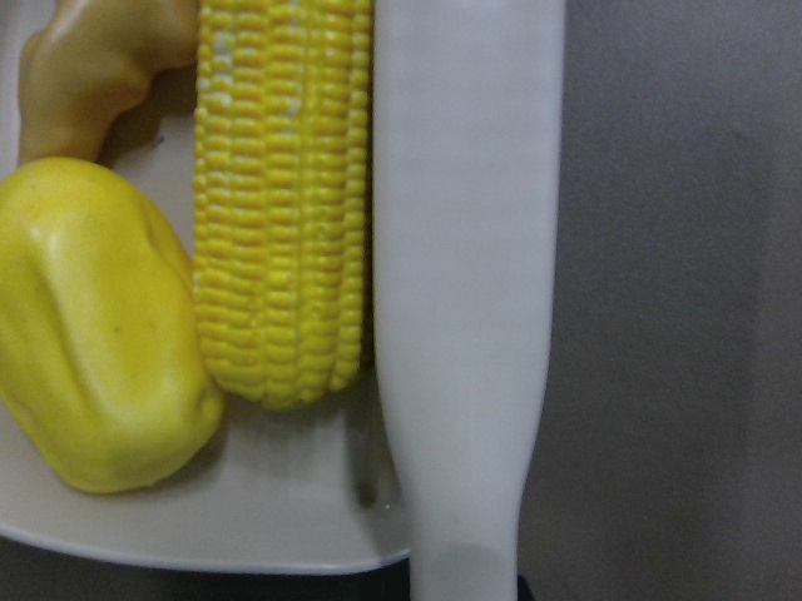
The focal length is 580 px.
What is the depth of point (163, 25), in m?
0.158
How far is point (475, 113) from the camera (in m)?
0.111
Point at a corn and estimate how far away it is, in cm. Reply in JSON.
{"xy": [282, 113], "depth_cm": 13.6}
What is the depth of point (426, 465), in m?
0.120
